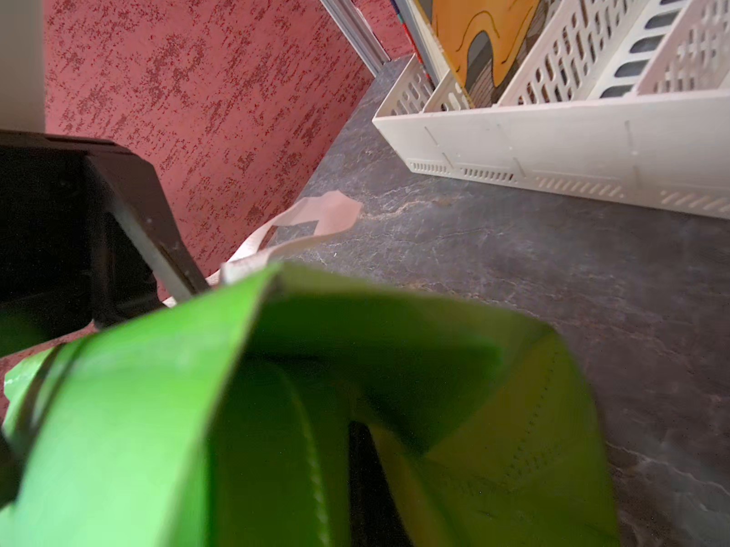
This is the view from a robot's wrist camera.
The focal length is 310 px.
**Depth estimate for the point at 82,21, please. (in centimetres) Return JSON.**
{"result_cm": 42.0}

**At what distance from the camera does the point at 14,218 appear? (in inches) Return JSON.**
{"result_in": 3.5}

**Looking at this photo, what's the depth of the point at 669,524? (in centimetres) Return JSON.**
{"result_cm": 16.0}

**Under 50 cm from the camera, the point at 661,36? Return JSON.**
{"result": true}

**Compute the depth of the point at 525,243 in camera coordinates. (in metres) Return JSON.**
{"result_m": 0.268}

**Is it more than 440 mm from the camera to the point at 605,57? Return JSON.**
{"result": false}

